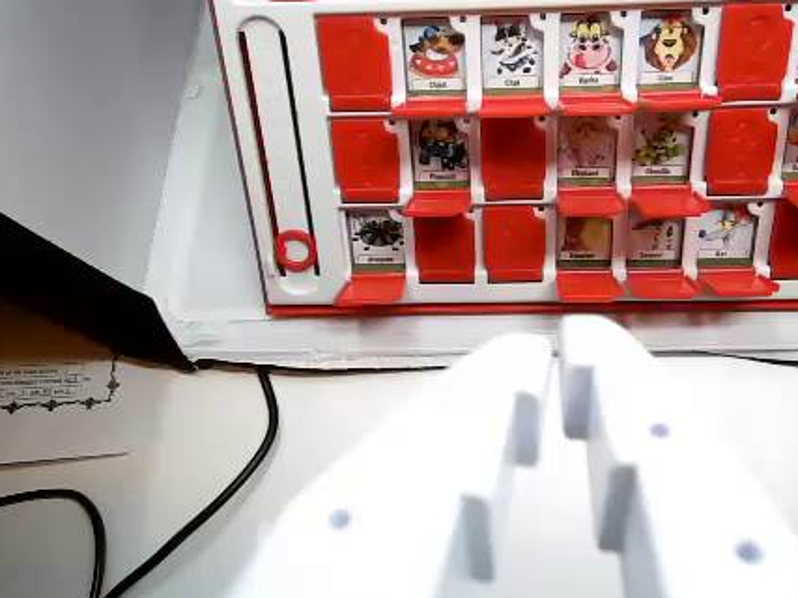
- I'm about to grab the dog card at (434, 47). How wide is it (m)?
- 0.024m
- I want to know how far the dog card at (434, 47) is from the camera. Use m.
- 0.266m
